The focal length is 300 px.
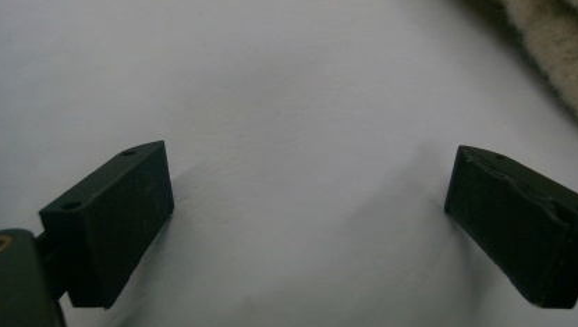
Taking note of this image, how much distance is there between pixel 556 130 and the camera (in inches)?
4.60

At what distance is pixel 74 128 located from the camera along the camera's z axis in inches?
4.35

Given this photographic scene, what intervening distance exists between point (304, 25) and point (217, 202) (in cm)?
8.9

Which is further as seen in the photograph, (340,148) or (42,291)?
(340,148)

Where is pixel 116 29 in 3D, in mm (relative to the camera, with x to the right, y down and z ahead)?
(-76, -59, 132)

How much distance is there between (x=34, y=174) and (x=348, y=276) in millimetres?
110

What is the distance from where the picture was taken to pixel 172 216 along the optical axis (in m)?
0.098

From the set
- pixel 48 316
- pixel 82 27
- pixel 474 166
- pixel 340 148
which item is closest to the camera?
pixel 48 316

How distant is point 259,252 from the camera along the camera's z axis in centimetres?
9.3

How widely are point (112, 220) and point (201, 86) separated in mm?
70

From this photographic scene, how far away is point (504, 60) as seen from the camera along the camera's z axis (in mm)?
132

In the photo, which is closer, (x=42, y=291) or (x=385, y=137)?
(x=42, y=291)

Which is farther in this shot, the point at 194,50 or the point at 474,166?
the point at 194,50

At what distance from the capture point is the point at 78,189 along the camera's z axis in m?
0.064

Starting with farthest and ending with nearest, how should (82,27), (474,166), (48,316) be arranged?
(82,27)
(474,166)
(48,316)

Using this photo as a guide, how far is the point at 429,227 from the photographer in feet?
0.323

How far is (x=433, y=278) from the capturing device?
92 millimetres

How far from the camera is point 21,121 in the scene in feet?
0.364

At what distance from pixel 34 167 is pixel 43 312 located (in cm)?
8.1

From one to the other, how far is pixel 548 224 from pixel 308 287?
0.197 ft

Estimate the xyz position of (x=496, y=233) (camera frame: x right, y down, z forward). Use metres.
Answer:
(0.049, 0.016, 0.070)

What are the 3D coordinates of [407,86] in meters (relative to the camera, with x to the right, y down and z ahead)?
(0.049, -0.031, 0.124)

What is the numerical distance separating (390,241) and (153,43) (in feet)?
0.402
